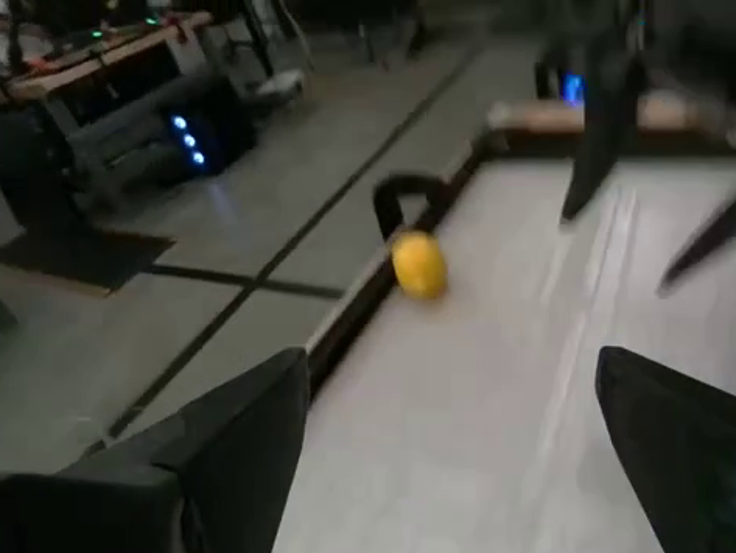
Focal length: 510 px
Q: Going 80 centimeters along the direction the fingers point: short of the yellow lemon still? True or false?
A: false
